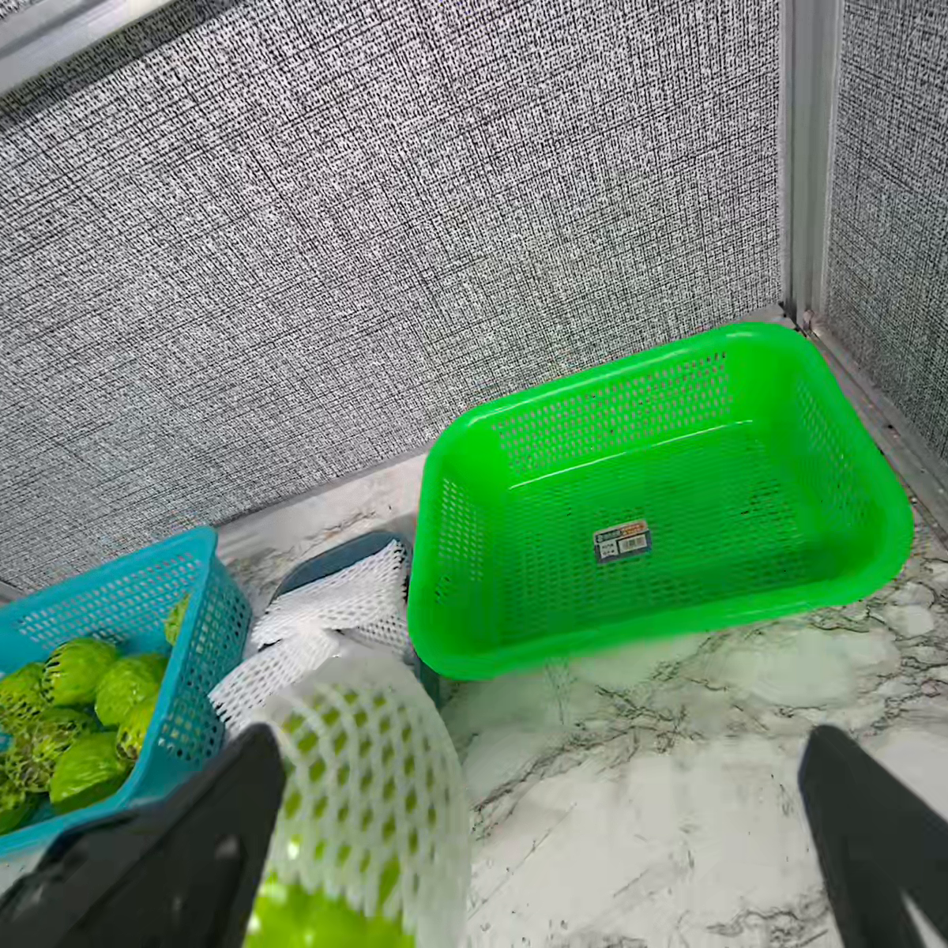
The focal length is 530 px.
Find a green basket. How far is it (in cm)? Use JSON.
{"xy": [676, 491], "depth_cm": 53.6}
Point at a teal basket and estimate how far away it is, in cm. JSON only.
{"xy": [113, 603], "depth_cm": 61.2}
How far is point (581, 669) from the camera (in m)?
0.465
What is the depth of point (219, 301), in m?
0.534
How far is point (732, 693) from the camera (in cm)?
41.6
